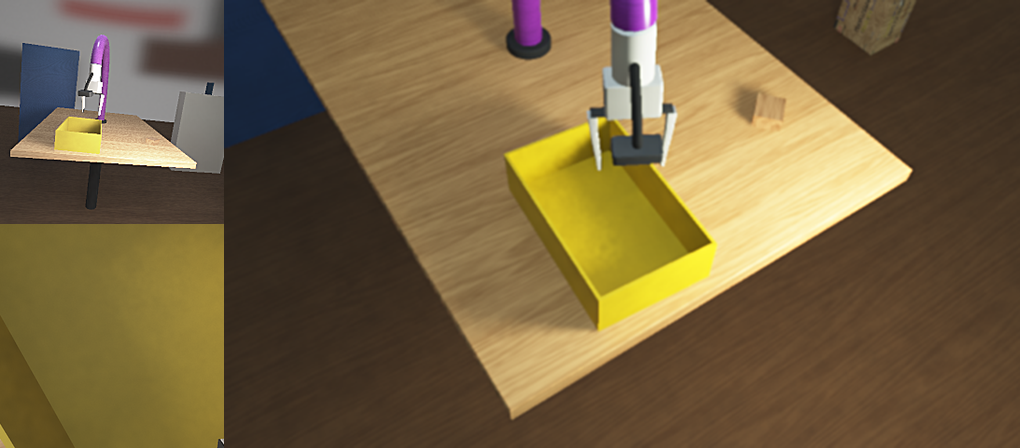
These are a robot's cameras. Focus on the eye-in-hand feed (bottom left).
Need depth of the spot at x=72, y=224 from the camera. 21.6 cm
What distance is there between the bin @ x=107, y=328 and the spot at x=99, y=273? 4.3 cm
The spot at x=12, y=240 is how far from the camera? 21.6 cm
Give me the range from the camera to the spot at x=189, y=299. 23.4 cm
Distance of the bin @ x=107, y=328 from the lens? 23.6 cm
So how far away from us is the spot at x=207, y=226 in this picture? 22.2 cm
